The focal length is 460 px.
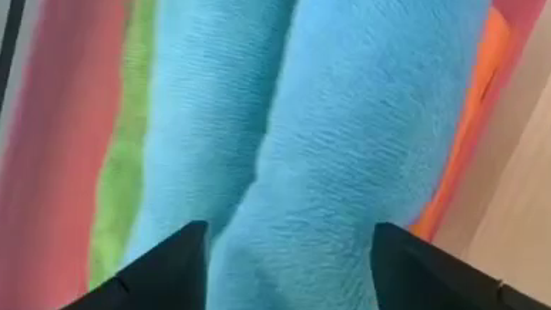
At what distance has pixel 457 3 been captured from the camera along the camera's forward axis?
0.12 metres

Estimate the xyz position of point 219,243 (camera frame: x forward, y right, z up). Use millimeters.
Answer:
(133, -16, -26)

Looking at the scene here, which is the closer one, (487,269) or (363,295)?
(363,295)

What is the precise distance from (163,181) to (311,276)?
0.210ft

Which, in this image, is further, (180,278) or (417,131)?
(417,131)

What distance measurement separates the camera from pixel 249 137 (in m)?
0.16

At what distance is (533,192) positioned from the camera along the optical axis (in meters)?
0.19

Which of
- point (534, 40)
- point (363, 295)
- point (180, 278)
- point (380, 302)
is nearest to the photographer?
point (180, 278)

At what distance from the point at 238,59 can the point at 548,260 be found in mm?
145

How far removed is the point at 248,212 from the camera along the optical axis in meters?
0.13

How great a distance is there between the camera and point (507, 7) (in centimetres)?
19.1

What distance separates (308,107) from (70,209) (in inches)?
8.28

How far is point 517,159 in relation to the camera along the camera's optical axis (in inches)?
7.47

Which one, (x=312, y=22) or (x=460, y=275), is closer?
(x=460, y=275)

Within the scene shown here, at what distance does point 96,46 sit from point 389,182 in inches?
7.94

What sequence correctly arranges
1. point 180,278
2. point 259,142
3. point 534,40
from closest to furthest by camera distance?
1. point 180,278
2. point 259,142
3. point 534,40

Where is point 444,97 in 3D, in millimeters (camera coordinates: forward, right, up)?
(127, 46, 16)

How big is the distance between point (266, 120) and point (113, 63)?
14.5cm

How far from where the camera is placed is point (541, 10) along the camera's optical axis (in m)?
0.19

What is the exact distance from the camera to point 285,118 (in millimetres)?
133

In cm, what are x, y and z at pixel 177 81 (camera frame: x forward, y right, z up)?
(15.6, -3.4, 2.5)

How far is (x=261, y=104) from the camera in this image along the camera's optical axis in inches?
6.14

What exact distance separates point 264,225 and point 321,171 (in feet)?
0.07
